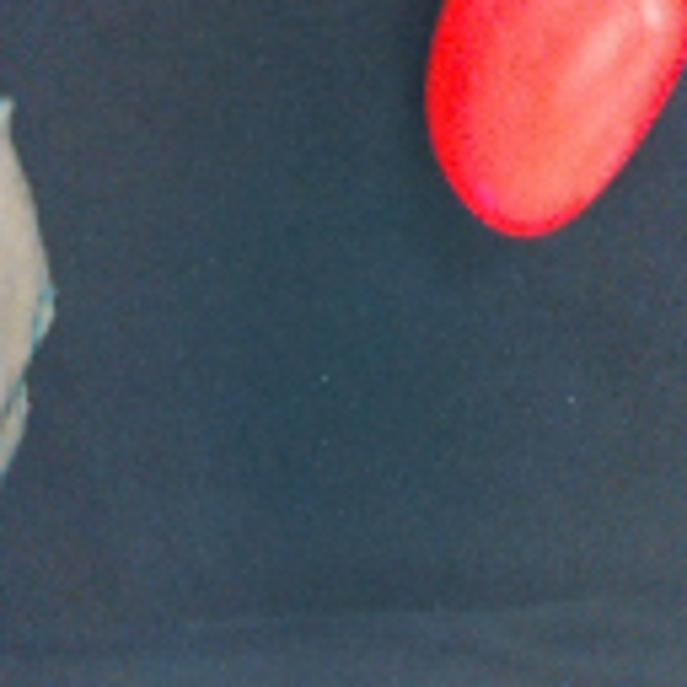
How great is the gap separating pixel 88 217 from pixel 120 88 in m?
0.03

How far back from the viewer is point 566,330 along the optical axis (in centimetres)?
20.5

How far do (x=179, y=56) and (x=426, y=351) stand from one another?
9.8 centimetres

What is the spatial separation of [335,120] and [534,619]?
0.525 feet

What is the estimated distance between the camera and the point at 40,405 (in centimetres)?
22.4

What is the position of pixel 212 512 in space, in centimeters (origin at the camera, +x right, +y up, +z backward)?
(-4.8, -4.5, -24.0)

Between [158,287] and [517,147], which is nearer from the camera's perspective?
[517,147]

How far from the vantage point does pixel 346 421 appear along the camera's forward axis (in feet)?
0.73

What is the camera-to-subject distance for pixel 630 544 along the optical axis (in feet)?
0.77

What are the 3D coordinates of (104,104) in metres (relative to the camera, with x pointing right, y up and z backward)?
(-0.067, 0.052, -0.186)

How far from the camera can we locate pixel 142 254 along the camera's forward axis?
202 millimetres

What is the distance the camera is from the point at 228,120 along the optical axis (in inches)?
7.34

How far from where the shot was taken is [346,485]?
23.1 centimetres

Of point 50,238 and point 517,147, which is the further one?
point 50,238

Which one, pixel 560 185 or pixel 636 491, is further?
pixel 636 491

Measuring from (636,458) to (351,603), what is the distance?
11.0cm

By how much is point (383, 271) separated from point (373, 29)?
0.05 metres

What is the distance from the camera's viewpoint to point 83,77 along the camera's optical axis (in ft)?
0.60

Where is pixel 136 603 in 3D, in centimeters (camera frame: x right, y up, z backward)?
(-8.1, -7.5, -25.8)

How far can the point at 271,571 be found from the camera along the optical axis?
0.814 ft
